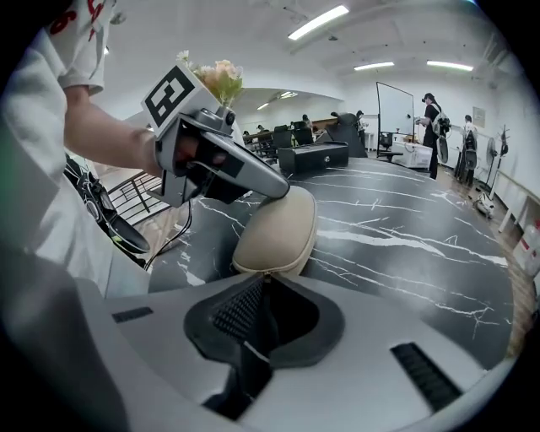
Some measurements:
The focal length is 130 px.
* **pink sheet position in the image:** Pink sheet not visible
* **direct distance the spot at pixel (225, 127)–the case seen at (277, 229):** 0.146m
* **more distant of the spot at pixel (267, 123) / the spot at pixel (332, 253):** The spot at pixel (267, 123)
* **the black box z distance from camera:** 0.393m
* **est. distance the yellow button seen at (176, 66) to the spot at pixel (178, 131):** Not in this picture
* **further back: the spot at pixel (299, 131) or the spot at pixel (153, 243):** The spot at pixel (299, 131)
